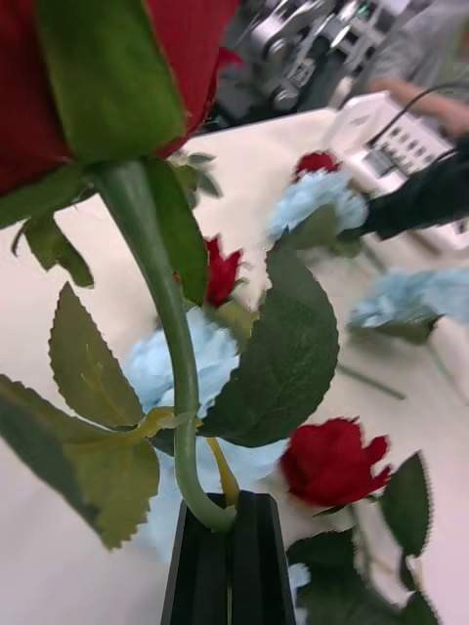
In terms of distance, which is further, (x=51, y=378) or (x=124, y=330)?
(x=124, y=330)

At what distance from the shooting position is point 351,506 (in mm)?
338

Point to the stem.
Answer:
(174, 321)

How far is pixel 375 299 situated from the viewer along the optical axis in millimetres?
480

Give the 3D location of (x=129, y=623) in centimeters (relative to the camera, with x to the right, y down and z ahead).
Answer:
(-6.2, 18.9, 22.9)

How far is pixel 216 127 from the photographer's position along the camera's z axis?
226.1 cm

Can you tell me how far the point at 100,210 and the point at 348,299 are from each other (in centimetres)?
33.9

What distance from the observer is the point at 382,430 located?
411 mm

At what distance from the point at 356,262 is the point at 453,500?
1.132ft

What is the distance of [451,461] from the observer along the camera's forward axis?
42.7cm

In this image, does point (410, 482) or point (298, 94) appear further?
point (298, 94)

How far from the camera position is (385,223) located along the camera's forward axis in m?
0.566

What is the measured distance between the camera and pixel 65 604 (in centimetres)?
22.2

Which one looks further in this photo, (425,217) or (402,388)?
(425,217)

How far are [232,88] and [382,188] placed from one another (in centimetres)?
204.1

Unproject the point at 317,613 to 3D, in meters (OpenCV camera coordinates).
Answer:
(0.056, 0.201, 0.252)

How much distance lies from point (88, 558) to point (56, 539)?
23 millimetres

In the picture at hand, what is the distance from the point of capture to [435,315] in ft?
1.548
